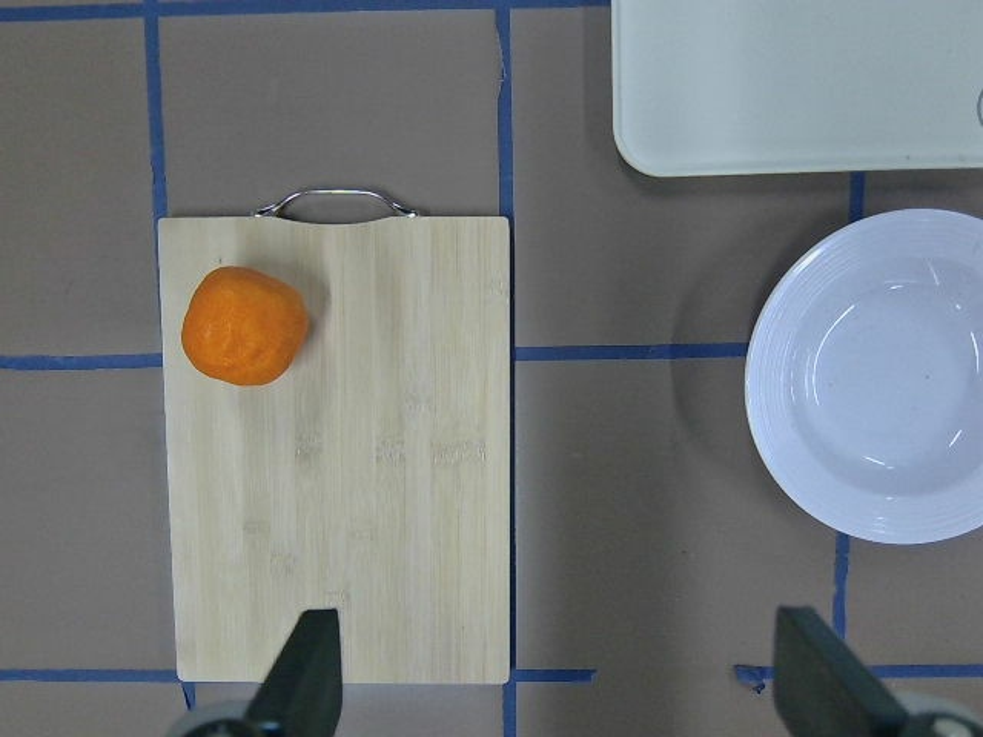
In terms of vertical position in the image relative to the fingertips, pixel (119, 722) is further down.
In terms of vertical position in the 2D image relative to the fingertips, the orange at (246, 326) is further up.
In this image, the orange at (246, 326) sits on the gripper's left.
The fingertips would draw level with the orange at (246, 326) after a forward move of 0.270 m.
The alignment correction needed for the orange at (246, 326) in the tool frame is 0.163 m to the left and 0.054 m up.
